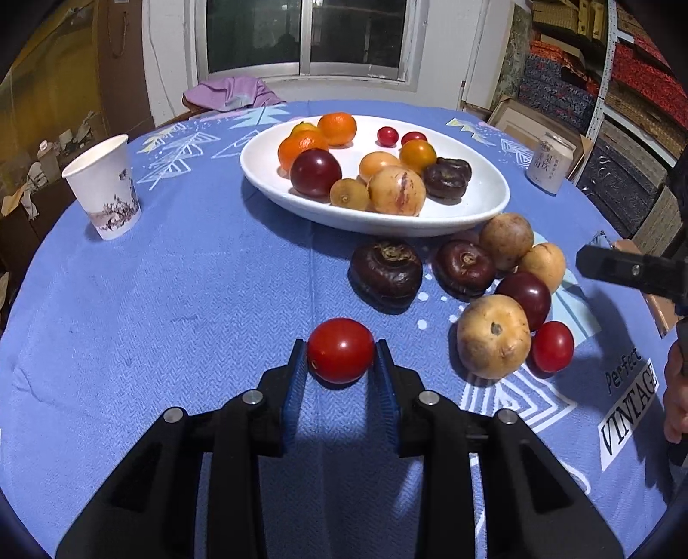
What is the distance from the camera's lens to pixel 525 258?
0.150m

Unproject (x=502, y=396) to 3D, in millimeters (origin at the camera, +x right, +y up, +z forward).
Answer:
(91, -63, 118)

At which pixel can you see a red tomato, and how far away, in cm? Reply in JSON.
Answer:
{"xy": [341, 351], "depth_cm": 10.8}

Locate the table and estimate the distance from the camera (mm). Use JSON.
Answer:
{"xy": [172, 301], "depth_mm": 144}

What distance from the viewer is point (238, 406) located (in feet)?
0.237

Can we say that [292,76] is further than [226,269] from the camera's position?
Yes

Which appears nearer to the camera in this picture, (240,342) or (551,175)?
(240,342)

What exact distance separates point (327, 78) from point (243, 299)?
136.8 cm

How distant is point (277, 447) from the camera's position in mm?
64

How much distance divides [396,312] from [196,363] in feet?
0.379

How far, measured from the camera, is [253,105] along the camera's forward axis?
0.798 metres

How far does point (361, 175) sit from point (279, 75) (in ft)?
4.388

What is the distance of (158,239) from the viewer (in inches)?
7.12

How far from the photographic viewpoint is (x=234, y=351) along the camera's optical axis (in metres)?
0.128

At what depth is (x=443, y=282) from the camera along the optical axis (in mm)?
164

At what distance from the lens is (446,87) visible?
1.096 meters

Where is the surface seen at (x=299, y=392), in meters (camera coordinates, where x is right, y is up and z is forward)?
(-0.016, -0.044, 0.100)

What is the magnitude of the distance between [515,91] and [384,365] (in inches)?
73.51

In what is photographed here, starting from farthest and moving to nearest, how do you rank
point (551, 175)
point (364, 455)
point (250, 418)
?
point (551, 175), point (364, 455), point (250, 418)
